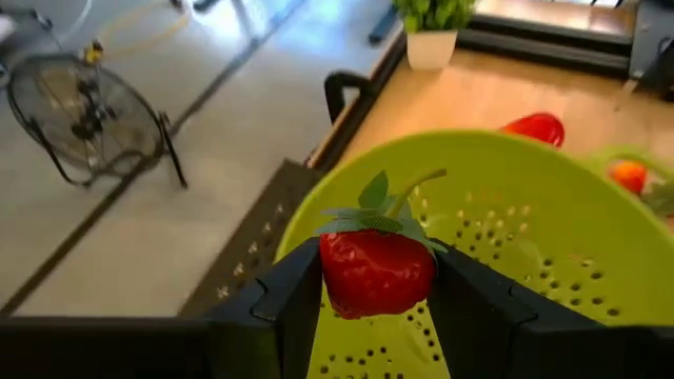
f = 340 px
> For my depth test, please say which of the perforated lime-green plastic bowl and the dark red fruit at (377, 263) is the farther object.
The perforated lime-green plastic bowl.
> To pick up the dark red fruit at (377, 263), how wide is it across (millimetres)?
29 millimeters.
